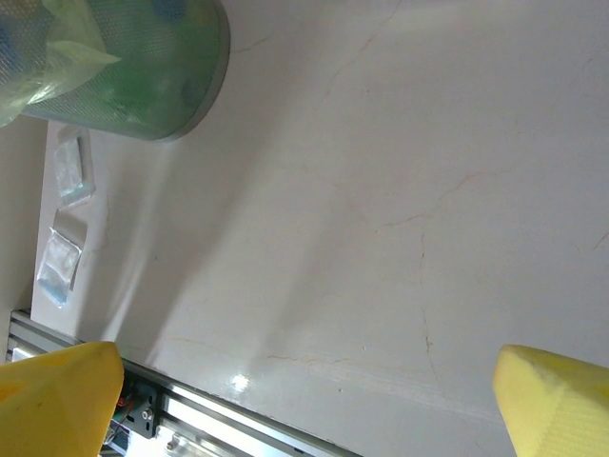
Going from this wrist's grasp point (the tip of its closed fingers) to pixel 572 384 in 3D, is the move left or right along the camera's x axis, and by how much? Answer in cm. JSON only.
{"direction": "right", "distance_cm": 5.0}

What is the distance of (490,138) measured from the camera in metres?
0.306

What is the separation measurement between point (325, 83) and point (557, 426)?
0.364 meters

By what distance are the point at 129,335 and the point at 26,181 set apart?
38.7 centimetres

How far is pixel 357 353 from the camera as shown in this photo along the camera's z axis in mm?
355

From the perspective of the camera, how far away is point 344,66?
1.227 feet

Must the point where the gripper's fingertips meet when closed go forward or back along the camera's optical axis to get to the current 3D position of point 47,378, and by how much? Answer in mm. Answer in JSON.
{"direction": "back", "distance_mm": 23}

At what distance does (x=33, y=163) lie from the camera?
68.2 centimetres

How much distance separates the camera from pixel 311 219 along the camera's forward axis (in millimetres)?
385

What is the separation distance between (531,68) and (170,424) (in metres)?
0.547

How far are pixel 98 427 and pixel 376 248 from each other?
11.41 inches

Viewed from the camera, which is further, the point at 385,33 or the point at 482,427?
the point at 385,33

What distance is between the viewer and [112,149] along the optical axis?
1.832ft

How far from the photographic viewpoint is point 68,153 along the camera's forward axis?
0.609 m

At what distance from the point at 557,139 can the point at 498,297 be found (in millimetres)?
130

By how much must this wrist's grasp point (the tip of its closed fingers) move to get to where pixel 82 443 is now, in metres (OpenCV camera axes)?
(-0.049, 0.012, -0.015)

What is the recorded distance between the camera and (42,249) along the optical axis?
2.112 feet

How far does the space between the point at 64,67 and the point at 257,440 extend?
407 millimetres

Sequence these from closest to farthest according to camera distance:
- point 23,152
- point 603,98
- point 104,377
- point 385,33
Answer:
1. point 104,377
2. point 603,98
3. point 385,33
4. point 23,152

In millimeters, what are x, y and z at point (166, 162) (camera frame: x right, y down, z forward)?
(-181, -88, 497)

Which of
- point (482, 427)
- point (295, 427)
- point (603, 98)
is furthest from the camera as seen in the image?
point (295, 427)

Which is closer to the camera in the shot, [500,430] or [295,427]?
[500,430]

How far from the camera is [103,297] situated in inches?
21.80

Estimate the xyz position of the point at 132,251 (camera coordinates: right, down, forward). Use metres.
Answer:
(-0.239, 0.033, 0.524)

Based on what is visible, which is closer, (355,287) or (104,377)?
(104,377)

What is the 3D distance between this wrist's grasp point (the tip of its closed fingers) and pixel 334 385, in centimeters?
29.8

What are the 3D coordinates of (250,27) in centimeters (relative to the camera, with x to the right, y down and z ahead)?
(-6.1, -23.7, 43.7)
